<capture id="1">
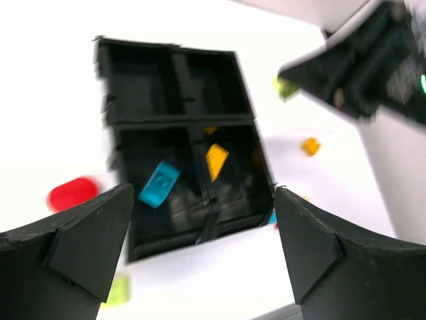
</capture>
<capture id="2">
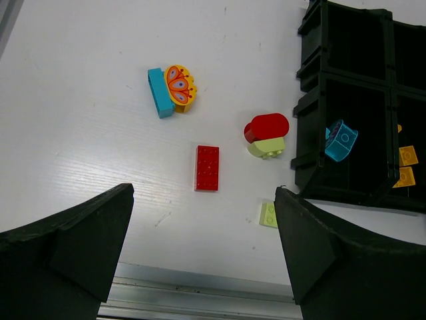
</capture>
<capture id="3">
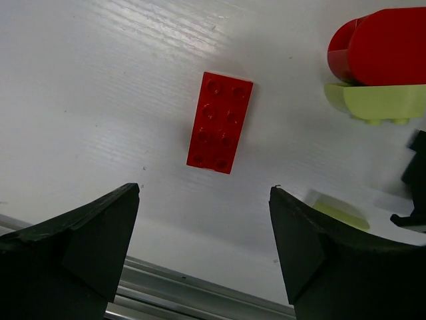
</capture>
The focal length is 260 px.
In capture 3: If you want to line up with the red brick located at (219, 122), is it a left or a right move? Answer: right
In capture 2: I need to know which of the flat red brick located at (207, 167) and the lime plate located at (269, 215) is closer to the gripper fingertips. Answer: flat red brick
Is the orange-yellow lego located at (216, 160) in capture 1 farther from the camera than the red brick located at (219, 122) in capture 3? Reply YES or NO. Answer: YES
